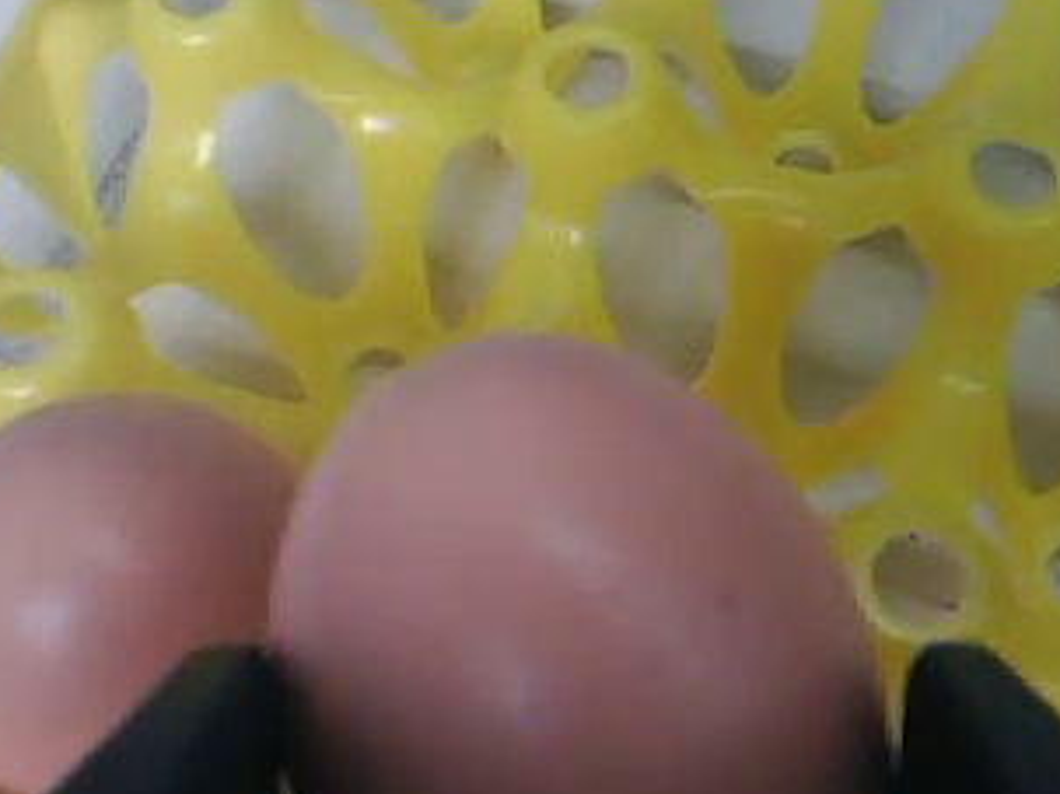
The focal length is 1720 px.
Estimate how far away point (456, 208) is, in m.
0.218
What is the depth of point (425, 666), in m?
0.109
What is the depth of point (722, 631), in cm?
10.9
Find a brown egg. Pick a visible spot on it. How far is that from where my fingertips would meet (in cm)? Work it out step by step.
Where the fingertips would meet: pixel (591, 779), depth: about 12.0 cm
Brown egg: pixel (568, 627), depth: about 10.8 cm
Forward = object depth - fingertip depth = 10.8 - 12.0 = -1.2 cm
Right of the fingertips: about -0.2 cm
Down from the fingertips: about -1.3 cm
Distance = sqrt(forward^2 + right^2 + down^2) = sqrt((-1.2)^2 + (-0.2)^2 + (-1.3)^2) = 1.8 cm
